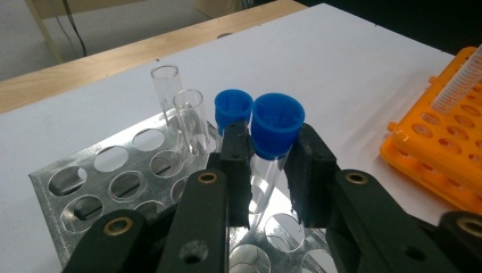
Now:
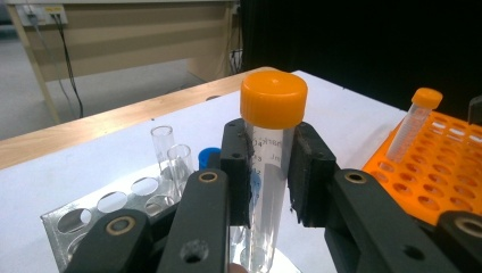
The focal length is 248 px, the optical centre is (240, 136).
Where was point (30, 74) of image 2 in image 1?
[26, 10]
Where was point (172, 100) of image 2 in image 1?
[178, 38]
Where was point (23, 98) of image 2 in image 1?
[23, 38]
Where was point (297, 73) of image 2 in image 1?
[321, 6]
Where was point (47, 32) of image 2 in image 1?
out of view
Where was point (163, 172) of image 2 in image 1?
[169, 123]
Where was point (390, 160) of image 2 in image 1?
[436, 111]
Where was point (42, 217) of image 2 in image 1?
[31, 176]
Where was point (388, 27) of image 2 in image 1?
out of view
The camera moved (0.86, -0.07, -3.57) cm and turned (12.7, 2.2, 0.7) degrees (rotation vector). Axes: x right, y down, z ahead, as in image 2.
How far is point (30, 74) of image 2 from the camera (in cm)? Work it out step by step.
Same point in image 1: (26, 10)
Lens distortion: small
Corrected for the turn = (26, 10) rotated by (-12.7, -2.2, -0.7) degrees = (26, 73)
Parallax in x = 26 - 30 = -4 px, too small to triangulate
Estimated depth ≈ 208.0 cm
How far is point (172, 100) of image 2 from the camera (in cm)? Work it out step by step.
Same point in image 1: (178, 38)
Lens distortion: small
Corrected for the turn = (178, 38) rotated by (-12.7, -2.2, -0.7) degrees = (171, 97)
Parallax in y = 97 - 100 = -3 px, too small to triangulate
Estimated depth ≈ 49.0 cm
